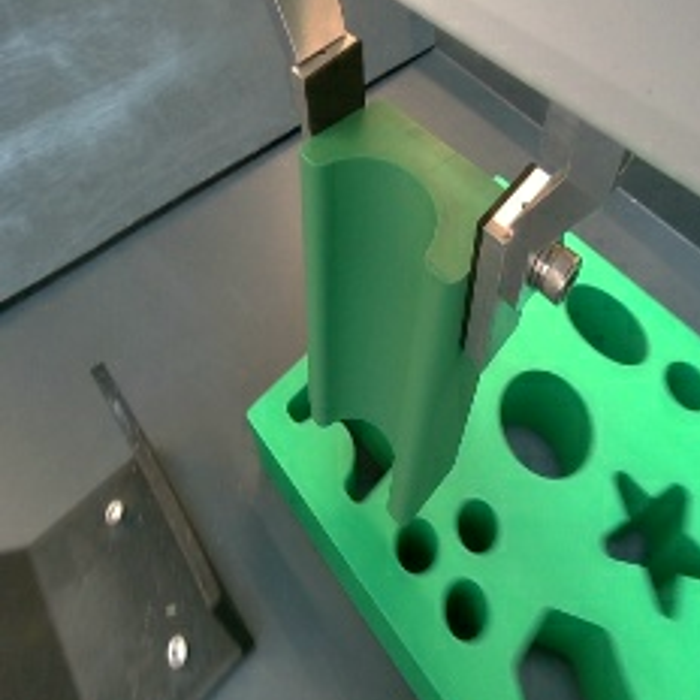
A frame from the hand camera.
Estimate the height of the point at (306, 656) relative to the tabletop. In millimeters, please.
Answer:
0 mm
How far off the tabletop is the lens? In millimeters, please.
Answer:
276 mm
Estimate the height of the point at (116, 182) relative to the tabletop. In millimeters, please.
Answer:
24 mm
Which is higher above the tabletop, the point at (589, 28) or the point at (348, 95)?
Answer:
the point at (589, 28)
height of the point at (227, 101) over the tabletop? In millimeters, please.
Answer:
33 mm
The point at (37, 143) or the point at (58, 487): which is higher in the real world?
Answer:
the point at (37, 143)
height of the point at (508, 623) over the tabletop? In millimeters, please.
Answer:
48 mm
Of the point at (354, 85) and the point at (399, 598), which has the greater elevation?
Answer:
the point at (354, 85)
